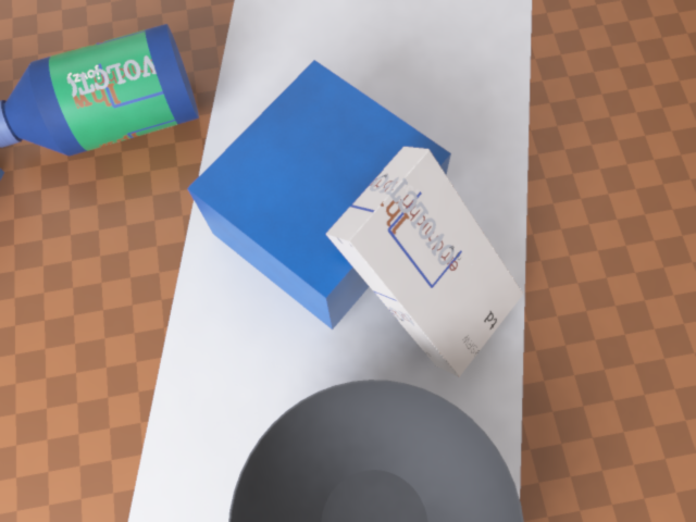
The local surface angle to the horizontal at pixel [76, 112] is 48°.
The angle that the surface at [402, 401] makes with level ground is 66°.
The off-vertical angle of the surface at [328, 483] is 60°.
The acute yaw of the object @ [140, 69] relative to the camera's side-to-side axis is 18°.
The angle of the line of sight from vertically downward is 20°.
